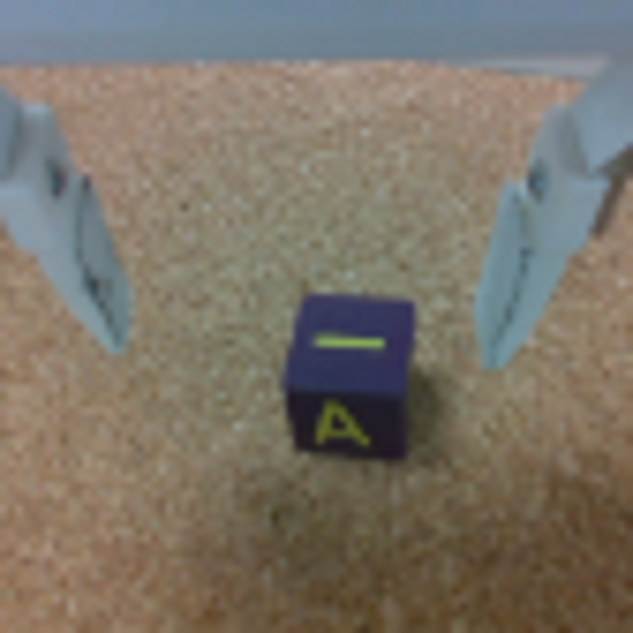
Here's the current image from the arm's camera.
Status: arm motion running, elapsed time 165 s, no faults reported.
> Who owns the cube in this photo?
Can't tell from the photo.
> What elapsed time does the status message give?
165 s
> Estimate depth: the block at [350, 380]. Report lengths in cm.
roughly 21.3 cm
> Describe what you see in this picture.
A dark purple cube with yellow-green markings, including a letter A, sits on a speckled brown surface between two pale gripper fingers.
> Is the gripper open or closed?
The gripper is open.
